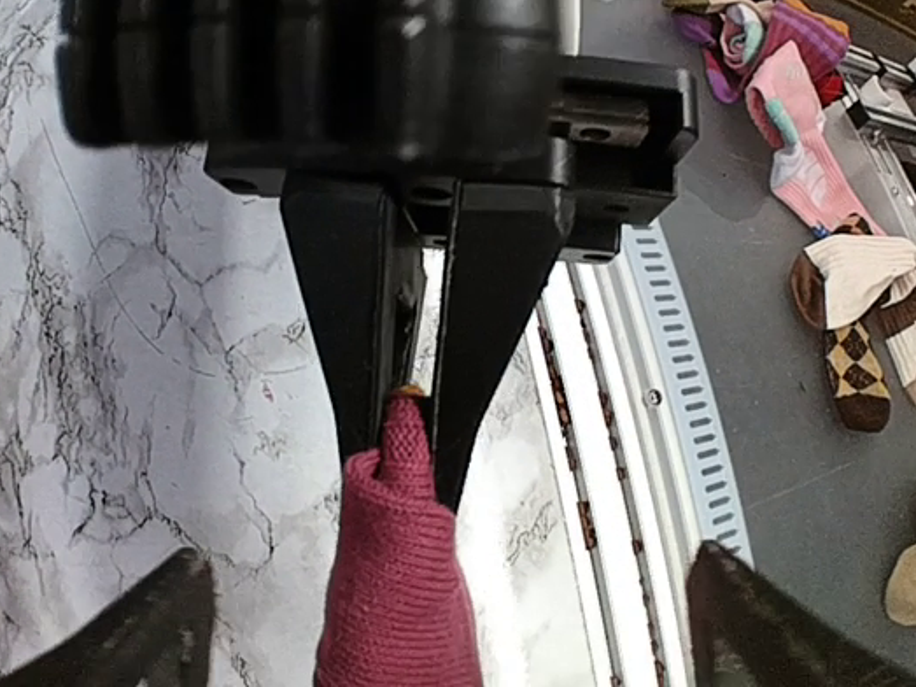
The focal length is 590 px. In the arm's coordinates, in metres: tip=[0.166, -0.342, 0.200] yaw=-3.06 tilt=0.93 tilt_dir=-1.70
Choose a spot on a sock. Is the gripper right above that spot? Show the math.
Sock: at (400, 624)
Spot straight below the gripper: (442, 585)
Offset right in the image ≈ -0.008 m
Offset up in the image ≈ -0.007 m
Image right, in the arm's axes = (cos(yaw), sin(yaw)) = (cos(-3.06), sin(-3.06)) = (-0.997, -0.082)
Image up, in the arm's axes = (-sin(yaw), cos(yaw)) = (0.082, -0.997)
Move = offset right · image right + offset up · image up = -0.008 · (-0.997, -0.082) + (-0.007) · (0.082, -0.997) = (0.007, 0.008) m
New position = tip + move = (0.166, -0.342) + (0.007, 0.008) = (0.173, -0.334) m
Length of the move = √(0.007² + 0.008²) = 0.011 m
Lined up (within 0.02 m)? 0.011 < 0.02, so yes
